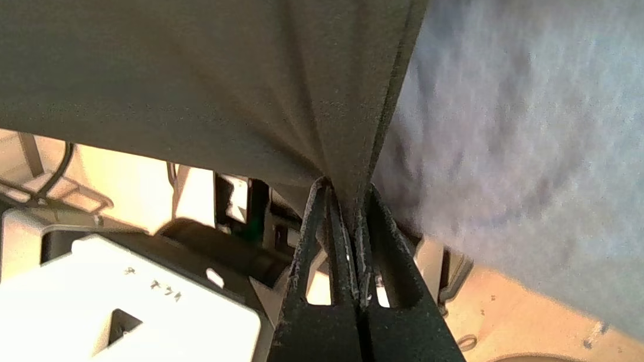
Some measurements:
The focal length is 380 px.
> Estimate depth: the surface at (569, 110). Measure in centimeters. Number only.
12.0
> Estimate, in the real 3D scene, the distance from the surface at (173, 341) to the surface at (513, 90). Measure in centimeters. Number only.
29.1
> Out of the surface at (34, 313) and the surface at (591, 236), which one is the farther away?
surface at (34, 313)
